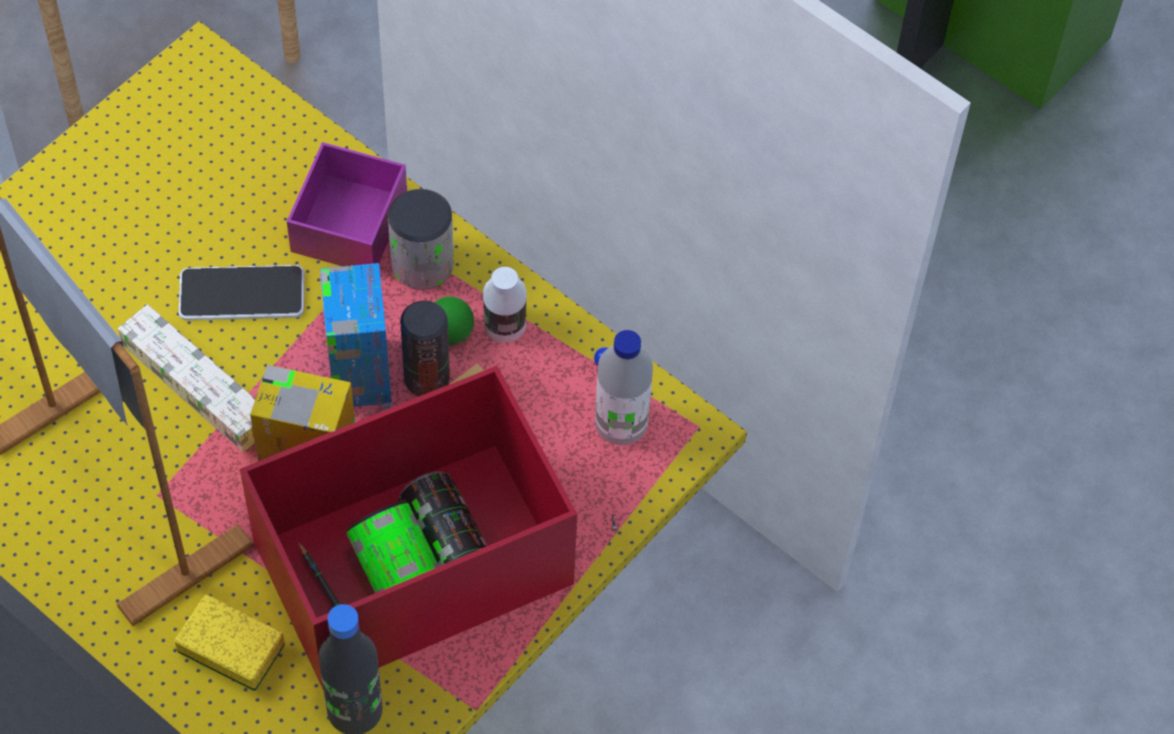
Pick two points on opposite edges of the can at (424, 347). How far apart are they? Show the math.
True size ≈ 5.1 cm
Edge pixels: (401, 349), (447, 346)
Apparent size = √((447 - 401)² + (349 - 346)²) = 46 px
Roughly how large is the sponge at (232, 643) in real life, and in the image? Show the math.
True size ≈ 10.5 cm
Edge pixels: (187, 621), (272, 663)
Apparent size = √((272 - 187)² + (663 - 621)²) = 95 px
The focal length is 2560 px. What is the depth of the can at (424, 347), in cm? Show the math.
Distance from the camera = focal length · true size / apparent size = 2560 · 5.1 / 46 = 283.8 cm
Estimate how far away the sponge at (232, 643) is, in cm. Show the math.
Distance from the camera = focal length · true size / apparent size = 2560 · 10.5 / 95 = 282.9 cm
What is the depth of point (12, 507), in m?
2.87
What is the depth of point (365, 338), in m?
2.82
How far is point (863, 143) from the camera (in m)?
2.98
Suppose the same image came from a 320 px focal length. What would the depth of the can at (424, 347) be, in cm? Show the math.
Distance from the camera = focal length · true size / apparent size = 320 · 5.1 / 46 = 35.5 cm
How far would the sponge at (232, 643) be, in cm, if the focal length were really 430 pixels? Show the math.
Distance from the camera = focal length · true size / apparent size = 430 · 10.5 / 95 = 47.5 cm
